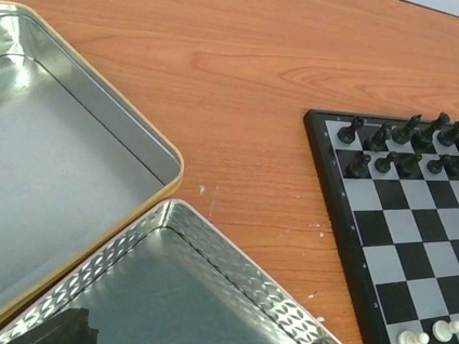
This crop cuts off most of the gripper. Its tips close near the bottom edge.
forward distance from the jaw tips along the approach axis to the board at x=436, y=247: 0.248 meters
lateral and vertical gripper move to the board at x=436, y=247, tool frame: 0.137 meters to the right, 0.139 meters down
